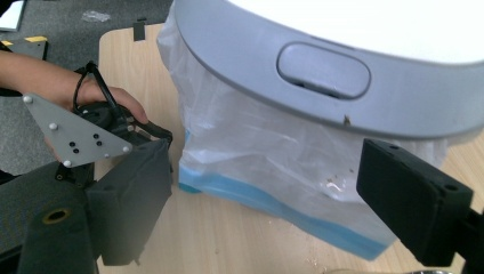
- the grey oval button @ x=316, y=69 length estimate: 4.1 centimetres.
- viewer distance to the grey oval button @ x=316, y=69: 11.0 centimetres.
